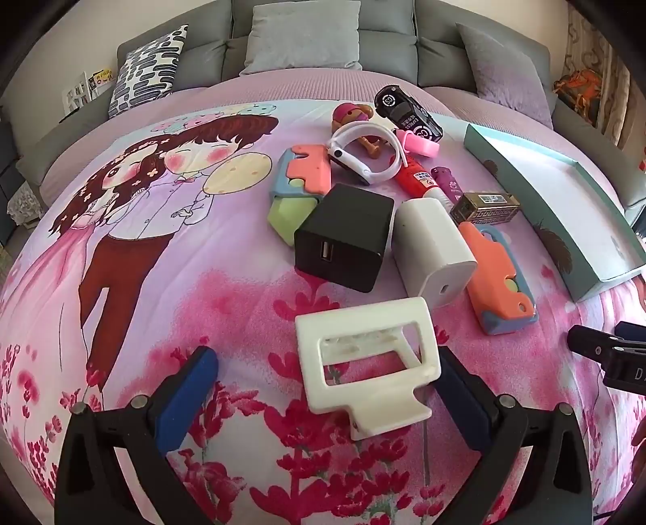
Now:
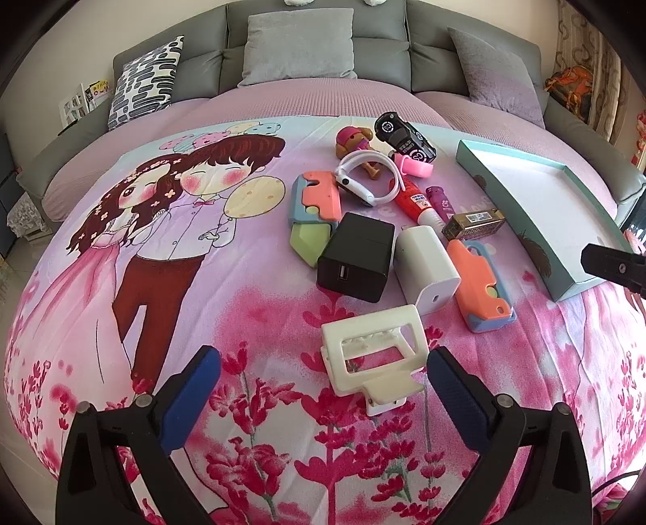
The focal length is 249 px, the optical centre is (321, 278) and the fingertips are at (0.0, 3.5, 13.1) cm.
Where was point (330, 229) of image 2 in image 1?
[315, 203]
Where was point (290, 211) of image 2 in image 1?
[272, 185]
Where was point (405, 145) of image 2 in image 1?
[408, 121]
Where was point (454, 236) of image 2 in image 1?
[465, 218]
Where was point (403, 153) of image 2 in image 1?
[405, 129]
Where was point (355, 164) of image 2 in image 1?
[350, 137]
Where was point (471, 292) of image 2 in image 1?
[487, 285]
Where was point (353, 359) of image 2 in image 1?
[335, 365]
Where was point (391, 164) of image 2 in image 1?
[391, 136]
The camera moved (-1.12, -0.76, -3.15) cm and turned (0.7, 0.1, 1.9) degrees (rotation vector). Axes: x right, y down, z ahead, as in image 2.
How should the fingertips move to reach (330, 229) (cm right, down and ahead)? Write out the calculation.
Match in image 1: (315, 203)
Lens distortion: too large to triangulate
Estimated depth: about 18.0 cm
Right of the camera = (x - centre x) * depth / focal length = (330 - 321) * 18.0 / 249 = 0.7 cm
Down from the camera = (y - centre y) * depth / focal length = (229 - 278) * 18.0 / 249 = -3.5 cm
Offset = (right, down, depth) - fingertips = (0.7, -3.5, 18.0) - (0.0, 3.5, 13.1) = (0.7, -7.0, 4.9) cm
Would closing now pinch that exact spot? no
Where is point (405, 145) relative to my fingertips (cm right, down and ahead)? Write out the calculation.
Match in image 1: (408, 121)
Lens distortion: too large to triangulate
Estimated depth: about 21.0 cm
Right of the camera: about 8.3 cm
Down from the camera: about -13.0 cm
Offset = (right, down, depth) - fingertips = (8.3, -13.0, 21.0) - (0.0, 3.5, 13.1) = (8.3, -16.5, 7.9) cm
Would closing now pinch that exact spot? no
